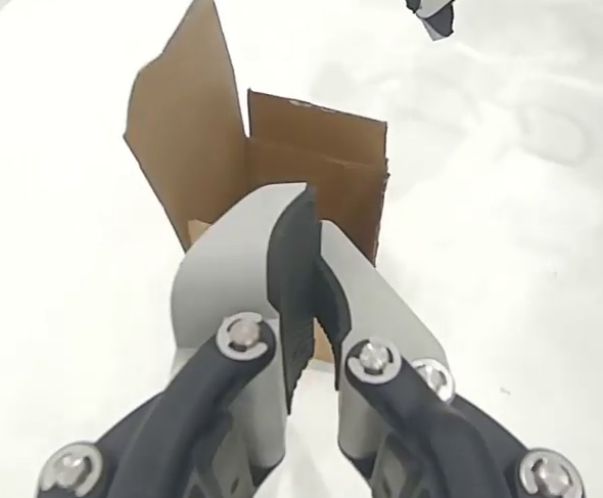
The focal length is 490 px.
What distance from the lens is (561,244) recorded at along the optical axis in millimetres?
338

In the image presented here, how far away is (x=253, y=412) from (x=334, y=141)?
180 millimetres

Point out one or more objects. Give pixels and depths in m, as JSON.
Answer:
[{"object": "carton", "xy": [274, 168], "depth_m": 0.264}]

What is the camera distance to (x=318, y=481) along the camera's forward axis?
0.257 meters

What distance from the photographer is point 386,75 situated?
411mm

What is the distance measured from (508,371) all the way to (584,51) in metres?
0.338

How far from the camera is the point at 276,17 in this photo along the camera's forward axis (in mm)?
436

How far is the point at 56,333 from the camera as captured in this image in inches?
11.24

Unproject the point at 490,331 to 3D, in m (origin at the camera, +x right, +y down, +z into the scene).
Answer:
(0.117, 0.051, 0.303)

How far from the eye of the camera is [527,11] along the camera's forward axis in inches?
18.53

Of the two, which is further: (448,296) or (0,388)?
(448,296)

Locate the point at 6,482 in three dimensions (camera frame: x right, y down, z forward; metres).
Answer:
(-0.149, 0.118, 0.246)

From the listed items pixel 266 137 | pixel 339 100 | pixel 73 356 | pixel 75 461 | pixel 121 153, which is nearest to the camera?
pixel 75 461

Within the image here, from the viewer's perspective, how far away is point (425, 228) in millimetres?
338

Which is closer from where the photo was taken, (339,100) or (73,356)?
(73,356)

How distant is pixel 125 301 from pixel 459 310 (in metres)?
0.207

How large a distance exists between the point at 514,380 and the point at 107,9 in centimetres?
43.9

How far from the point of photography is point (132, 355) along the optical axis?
0.283 m
